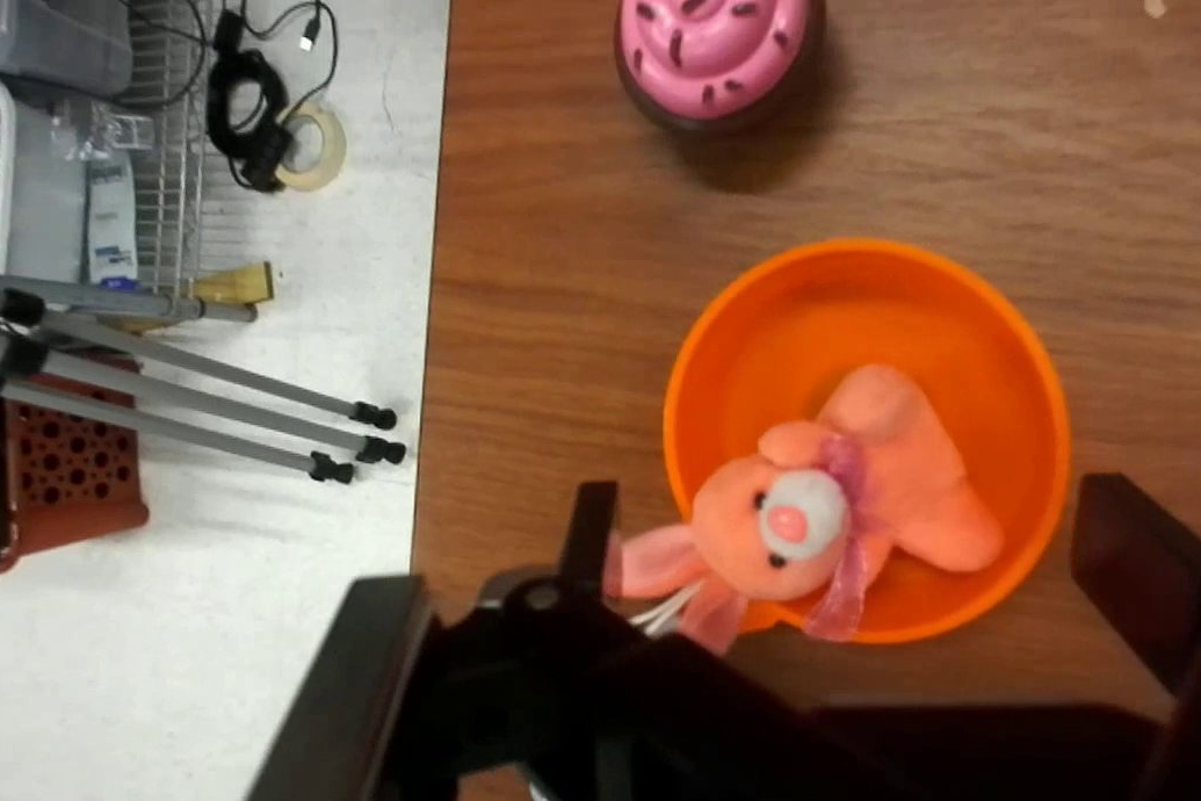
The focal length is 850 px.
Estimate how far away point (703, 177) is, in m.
0.229
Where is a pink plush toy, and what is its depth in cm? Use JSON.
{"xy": [852, 489], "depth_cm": 18.0}
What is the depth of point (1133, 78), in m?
0.197
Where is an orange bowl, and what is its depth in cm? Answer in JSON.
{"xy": [852, 303], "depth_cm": 21.1}
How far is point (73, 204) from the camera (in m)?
1.081
